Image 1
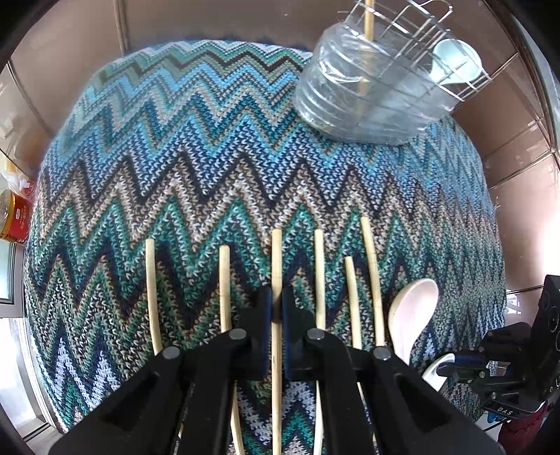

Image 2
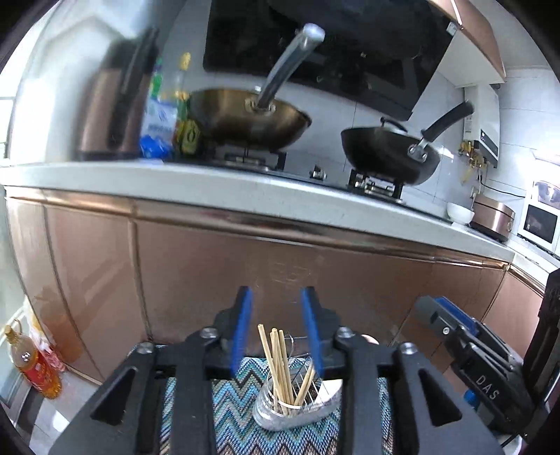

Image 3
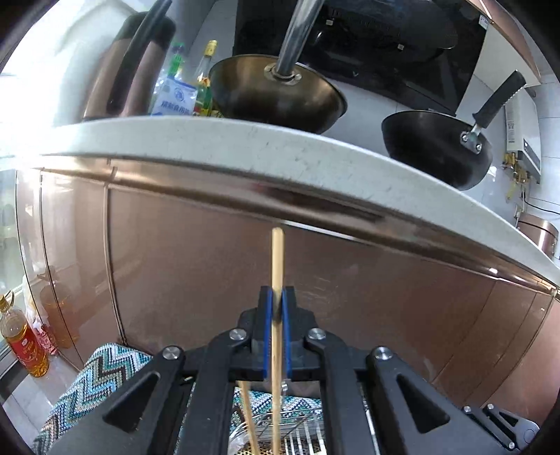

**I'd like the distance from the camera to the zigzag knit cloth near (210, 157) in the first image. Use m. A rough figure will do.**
0.13 m.

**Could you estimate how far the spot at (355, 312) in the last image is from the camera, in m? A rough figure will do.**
0.22 m.

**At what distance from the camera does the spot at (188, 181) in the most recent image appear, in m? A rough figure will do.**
0.19 m.

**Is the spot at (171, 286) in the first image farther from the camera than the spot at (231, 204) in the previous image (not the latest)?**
No.

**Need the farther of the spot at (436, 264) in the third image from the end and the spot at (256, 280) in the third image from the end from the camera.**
The spot at (436, 264) in the third image from the end.

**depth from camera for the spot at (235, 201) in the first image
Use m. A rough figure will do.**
0.13 m.

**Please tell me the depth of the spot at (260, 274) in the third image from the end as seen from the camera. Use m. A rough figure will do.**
0.12 m.

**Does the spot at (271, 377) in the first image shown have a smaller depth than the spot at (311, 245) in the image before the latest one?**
Yes.

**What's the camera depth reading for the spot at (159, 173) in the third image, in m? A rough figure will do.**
0.19 m.

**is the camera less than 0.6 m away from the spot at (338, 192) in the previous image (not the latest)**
Yes.

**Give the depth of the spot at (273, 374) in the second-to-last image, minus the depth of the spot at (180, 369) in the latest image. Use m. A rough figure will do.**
0.16 m.

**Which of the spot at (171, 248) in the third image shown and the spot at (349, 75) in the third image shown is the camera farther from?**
The spot at (349, 75) in the third image shown.

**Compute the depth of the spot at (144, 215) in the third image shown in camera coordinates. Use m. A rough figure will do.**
0.20 m.

